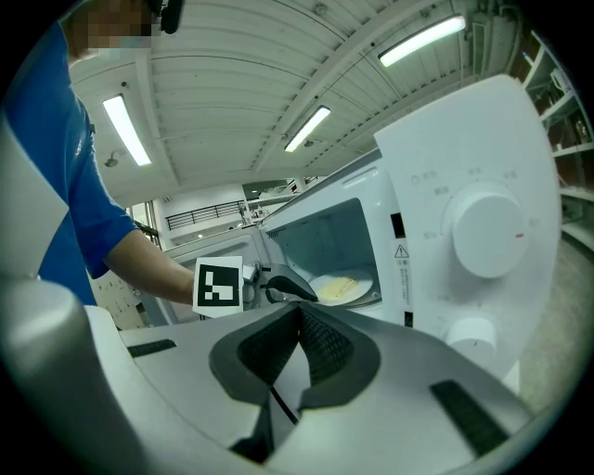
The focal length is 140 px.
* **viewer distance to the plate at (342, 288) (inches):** 10.5
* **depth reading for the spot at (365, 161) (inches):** 4.2
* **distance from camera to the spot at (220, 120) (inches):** 60.7
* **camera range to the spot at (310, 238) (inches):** 17.9
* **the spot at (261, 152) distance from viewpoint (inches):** 106.5
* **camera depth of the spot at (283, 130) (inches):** 80.2
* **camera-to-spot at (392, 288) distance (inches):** 4.7
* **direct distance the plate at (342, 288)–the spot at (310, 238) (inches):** 8.5
